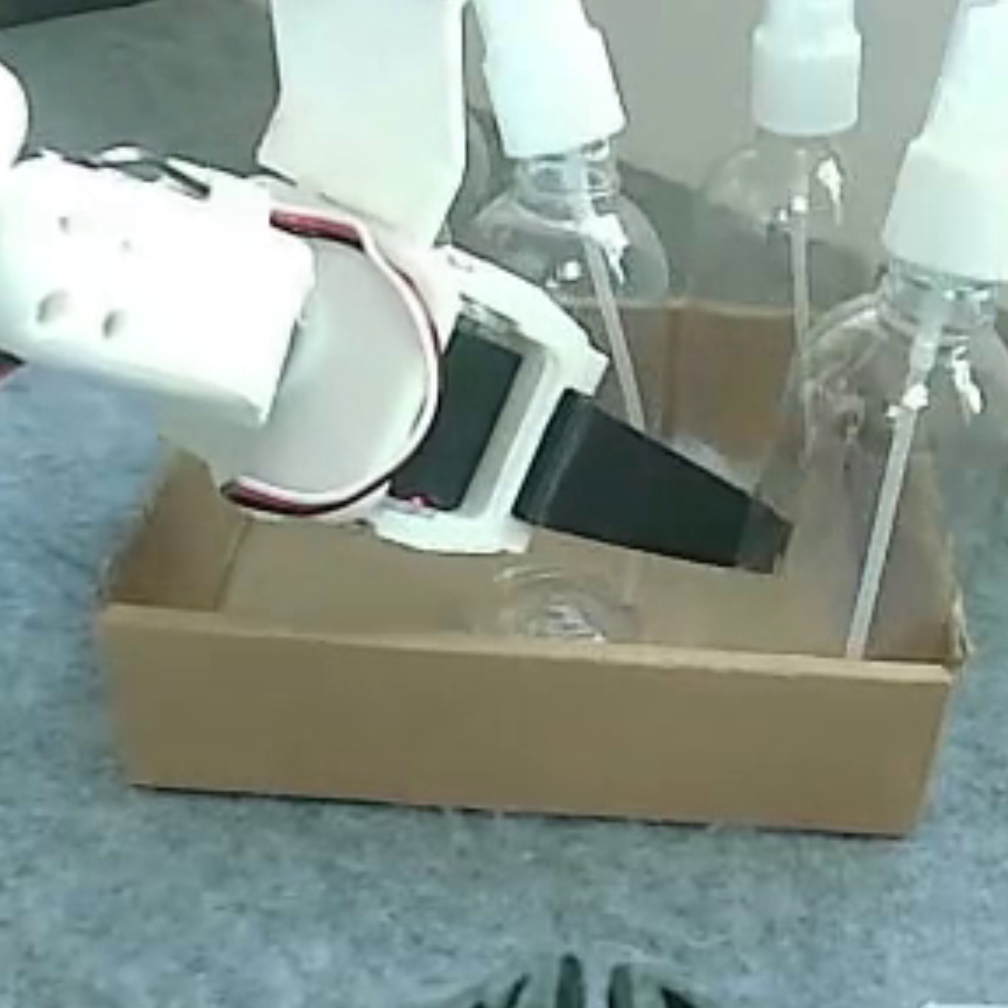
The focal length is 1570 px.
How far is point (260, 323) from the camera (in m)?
0.21
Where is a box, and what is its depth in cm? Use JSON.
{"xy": [292, 659], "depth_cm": 27.6}
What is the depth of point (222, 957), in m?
0.27
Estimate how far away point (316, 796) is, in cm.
29.8
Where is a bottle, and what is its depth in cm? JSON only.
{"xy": [908, 414], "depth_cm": 26.6}
